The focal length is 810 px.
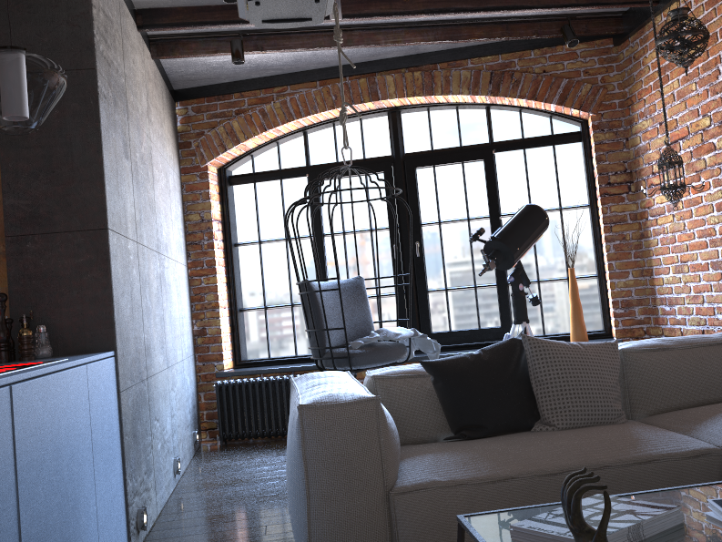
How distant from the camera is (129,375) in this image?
11.6 feet

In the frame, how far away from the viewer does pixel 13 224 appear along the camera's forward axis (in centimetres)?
330

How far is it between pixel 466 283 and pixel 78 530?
41431mm

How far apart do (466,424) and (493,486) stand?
1.72 ft

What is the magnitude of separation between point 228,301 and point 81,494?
12.5 feet

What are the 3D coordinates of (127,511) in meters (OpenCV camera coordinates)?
(-0.94, 0.96, 3.29)

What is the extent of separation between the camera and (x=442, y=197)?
144 ft

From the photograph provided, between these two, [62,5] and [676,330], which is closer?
[62,5]

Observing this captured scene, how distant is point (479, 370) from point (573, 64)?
3.36m

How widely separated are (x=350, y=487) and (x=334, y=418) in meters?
0.21

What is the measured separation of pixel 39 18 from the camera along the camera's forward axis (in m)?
3.35

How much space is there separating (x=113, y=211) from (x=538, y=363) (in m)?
1.88

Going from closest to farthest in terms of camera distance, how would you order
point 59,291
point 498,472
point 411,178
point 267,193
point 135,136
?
point 498,472, point 59,291, point 135,136, point 411,178, point 267,193

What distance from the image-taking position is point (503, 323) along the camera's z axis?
19.8ft

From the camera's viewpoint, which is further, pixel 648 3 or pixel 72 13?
pixel 648 3

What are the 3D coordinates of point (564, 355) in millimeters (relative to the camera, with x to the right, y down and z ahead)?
(787, 326, 3112)

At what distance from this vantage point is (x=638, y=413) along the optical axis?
3.35 m

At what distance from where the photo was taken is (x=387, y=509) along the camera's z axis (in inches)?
99.3

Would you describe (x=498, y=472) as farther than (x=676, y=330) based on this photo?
No

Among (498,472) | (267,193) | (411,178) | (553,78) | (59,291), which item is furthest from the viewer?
(267,193)

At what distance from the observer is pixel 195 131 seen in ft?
20.6

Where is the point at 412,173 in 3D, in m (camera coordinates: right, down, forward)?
(0.40, -0.75, 6.19)

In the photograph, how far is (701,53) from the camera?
4.15 metres
